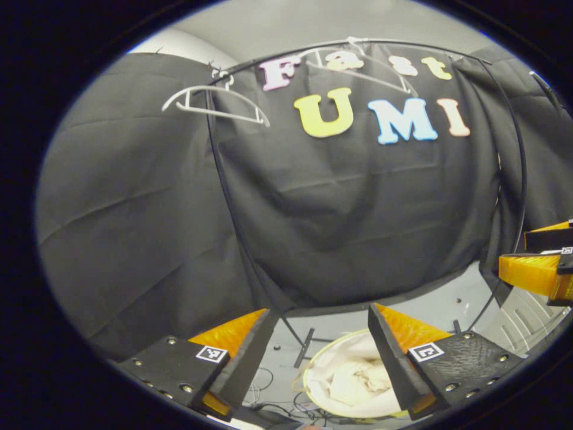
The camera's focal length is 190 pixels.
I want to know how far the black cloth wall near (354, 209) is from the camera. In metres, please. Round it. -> Close to 0.93 m.
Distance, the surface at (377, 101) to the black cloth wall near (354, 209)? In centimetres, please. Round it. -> About 71 cm, straight-line.
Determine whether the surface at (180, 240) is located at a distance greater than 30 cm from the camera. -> yes
